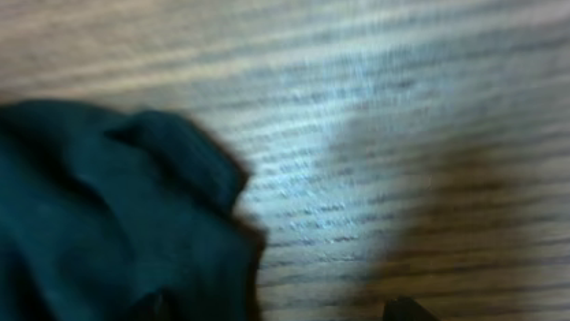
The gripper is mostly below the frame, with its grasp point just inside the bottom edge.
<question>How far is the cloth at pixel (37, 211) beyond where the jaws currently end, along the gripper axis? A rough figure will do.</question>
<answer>3cm</answer>
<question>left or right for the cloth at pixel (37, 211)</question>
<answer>Left</answer>
